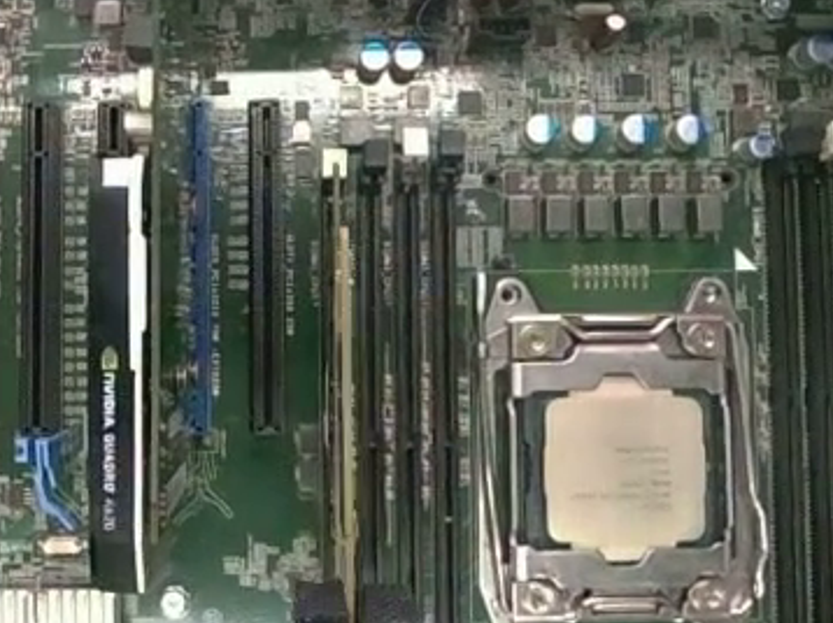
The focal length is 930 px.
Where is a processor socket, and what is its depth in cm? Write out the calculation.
Position in the image: (629, 468)
Opposite edges: (615, 314), (622, 619)
Apparent size = sqrt((622 - 615)**2 + (619 - 314)**2) = 305 px
True size ~ 8.2 cm
Depth = focal length * true size / apparent size = 930 * 8.2 / 305 = 25.0 cm
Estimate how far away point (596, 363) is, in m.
0.248
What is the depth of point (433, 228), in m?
0.253
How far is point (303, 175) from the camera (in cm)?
25.5
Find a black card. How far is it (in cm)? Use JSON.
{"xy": [122, 375], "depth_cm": 18.4}
